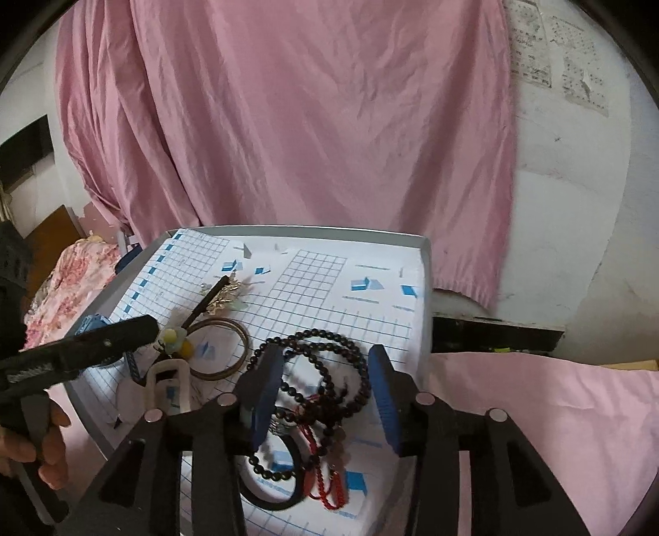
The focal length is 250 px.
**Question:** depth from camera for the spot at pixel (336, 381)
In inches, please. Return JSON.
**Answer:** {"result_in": 5.9}

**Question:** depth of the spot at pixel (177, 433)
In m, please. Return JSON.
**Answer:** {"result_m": 0.061}

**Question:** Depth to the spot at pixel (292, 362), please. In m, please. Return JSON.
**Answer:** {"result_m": 0.165}

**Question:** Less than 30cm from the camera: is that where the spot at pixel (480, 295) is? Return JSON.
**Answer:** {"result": false}

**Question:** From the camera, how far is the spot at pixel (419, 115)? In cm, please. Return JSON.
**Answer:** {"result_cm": 40.9}

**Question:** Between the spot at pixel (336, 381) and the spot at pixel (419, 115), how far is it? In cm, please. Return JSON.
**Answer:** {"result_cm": 52.1}

